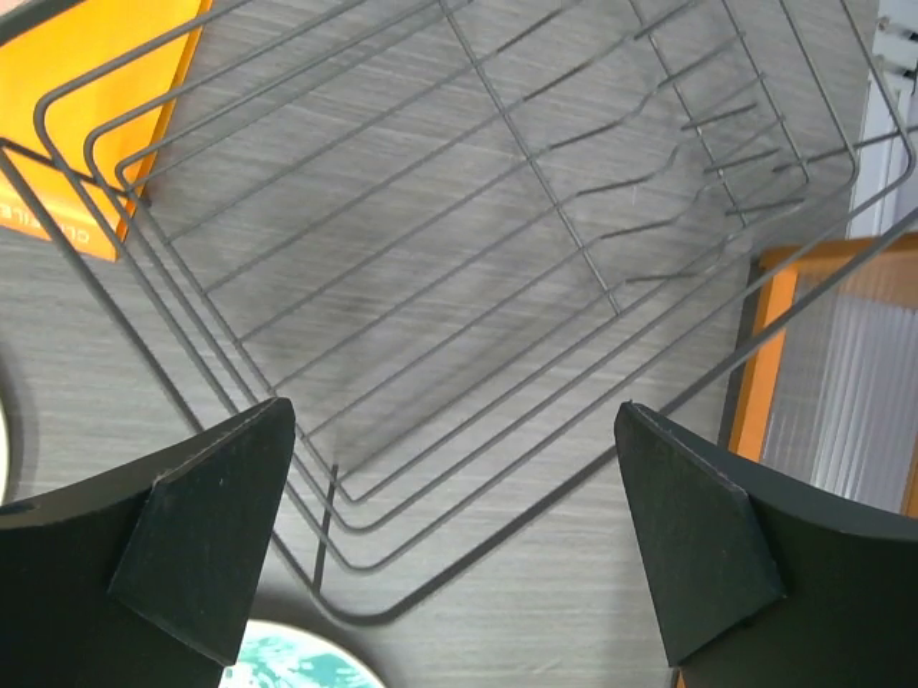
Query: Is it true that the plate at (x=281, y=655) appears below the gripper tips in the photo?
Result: yep
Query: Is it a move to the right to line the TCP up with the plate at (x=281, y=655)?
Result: nope
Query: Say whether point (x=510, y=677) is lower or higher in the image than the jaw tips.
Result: lower
